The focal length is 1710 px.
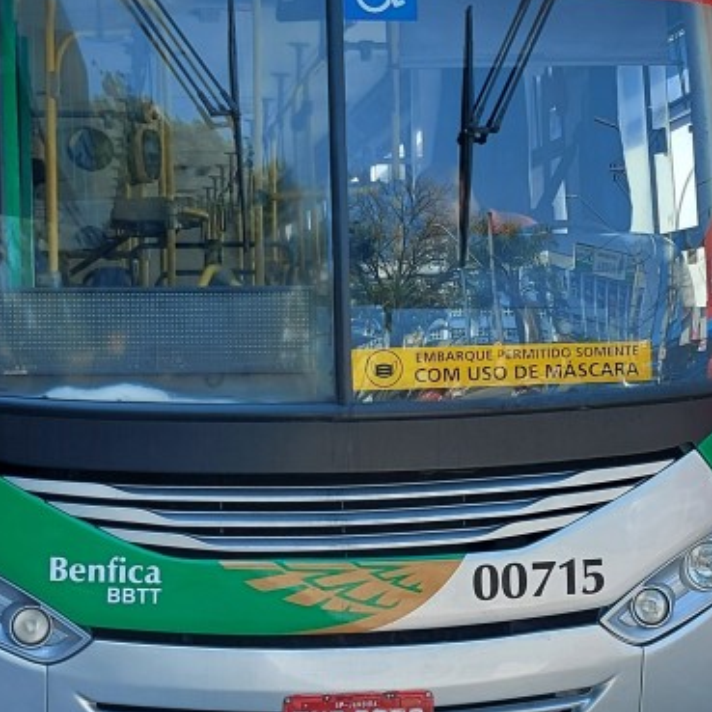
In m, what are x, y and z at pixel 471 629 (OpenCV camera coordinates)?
(0.32, 0.76, 4.80)

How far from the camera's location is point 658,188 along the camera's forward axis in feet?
17.3

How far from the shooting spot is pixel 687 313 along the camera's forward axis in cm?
516

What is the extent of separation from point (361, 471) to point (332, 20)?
4.31 ft

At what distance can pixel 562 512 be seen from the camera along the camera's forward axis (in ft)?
15.9

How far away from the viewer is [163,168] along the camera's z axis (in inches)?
194

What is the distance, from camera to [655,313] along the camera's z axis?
512 cm

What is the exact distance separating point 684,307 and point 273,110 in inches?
53.9

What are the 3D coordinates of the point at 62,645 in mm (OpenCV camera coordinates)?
(-801, 790, 4677)

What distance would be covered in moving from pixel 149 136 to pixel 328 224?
1.94 feet

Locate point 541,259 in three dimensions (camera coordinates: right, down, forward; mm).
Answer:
(545, -285, 5050)

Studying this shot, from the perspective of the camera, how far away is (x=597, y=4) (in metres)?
5.12

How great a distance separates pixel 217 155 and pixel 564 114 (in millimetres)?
1049

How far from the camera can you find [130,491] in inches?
185

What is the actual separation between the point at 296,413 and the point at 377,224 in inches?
24.0

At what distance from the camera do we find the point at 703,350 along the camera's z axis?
5.15m

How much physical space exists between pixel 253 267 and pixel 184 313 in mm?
239

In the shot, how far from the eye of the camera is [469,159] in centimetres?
501
